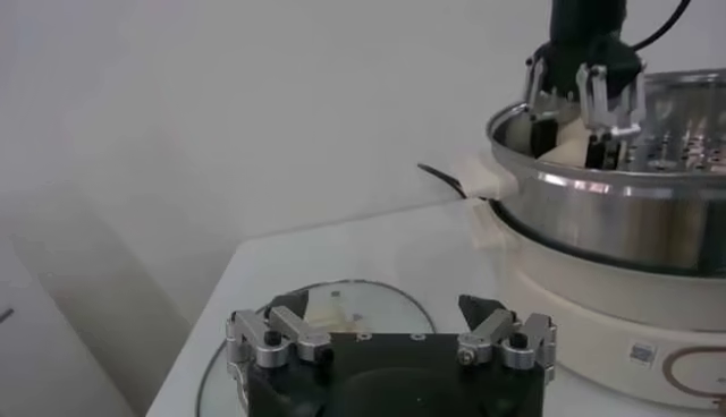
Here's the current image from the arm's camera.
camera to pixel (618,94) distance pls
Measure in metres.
0.314 m.
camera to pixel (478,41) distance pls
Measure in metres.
0.591 m.
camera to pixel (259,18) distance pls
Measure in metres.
0.574 m.
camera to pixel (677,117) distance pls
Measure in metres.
0.429 m.
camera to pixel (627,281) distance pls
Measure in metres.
0.277 m.
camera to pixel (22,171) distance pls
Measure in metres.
0.668 m.
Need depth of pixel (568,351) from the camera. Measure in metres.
0.348 m.
